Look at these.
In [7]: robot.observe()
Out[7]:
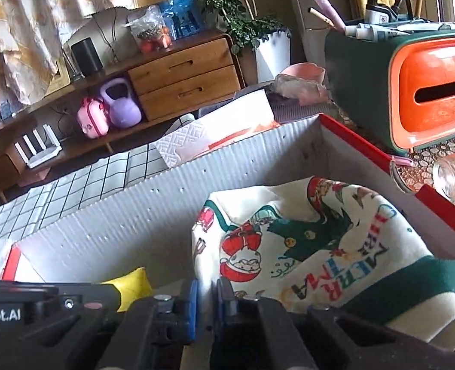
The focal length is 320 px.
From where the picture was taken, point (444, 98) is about 0.29 metres away.
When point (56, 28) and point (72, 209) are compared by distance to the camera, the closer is point (72, 209).
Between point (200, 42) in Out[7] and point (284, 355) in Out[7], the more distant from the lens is point (200, 42) in Out[7].
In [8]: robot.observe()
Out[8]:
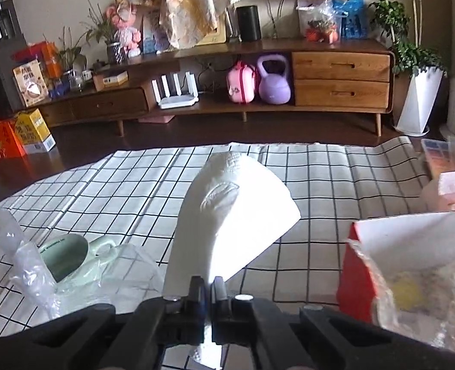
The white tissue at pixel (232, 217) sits 0.15 metres from the camera.
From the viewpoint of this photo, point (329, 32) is 1.45 metres away.
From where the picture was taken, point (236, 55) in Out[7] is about 1.46 metres away.
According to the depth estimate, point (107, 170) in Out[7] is 0.50 metres from the camera.
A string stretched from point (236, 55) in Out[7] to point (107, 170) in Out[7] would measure 1.15 metres.
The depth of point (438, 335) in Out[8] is 0.17 metres.
